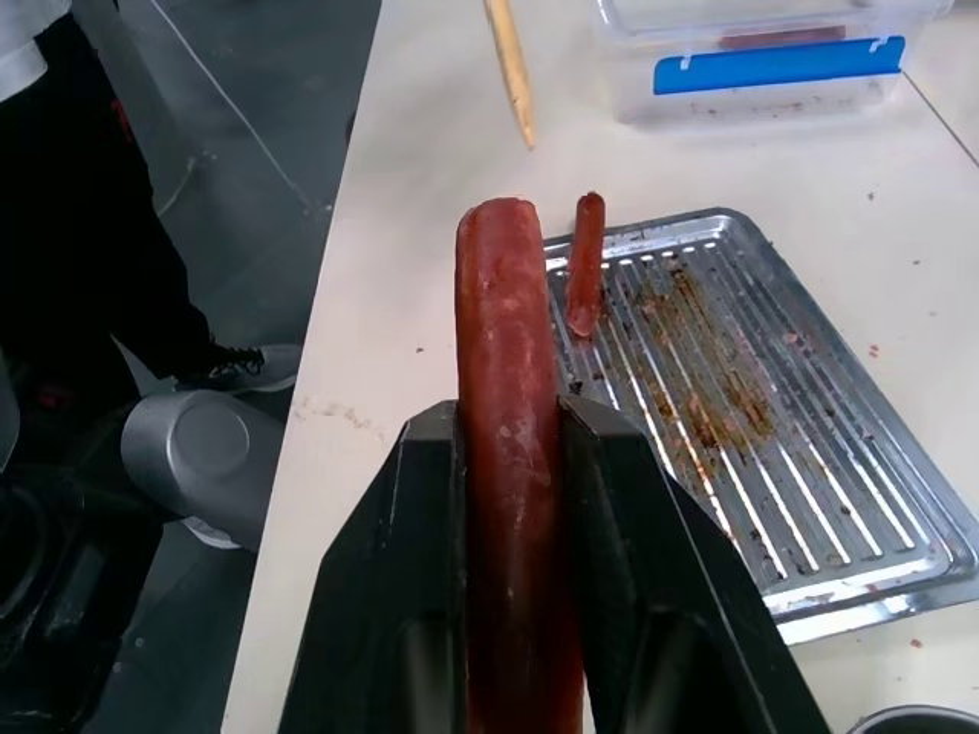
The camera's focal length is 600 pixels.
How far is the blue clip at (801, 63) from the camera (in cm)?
36.5
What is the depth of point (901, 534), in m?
0.231
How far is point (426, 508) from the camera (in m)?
0.068
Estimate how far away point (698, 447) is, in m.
0.263
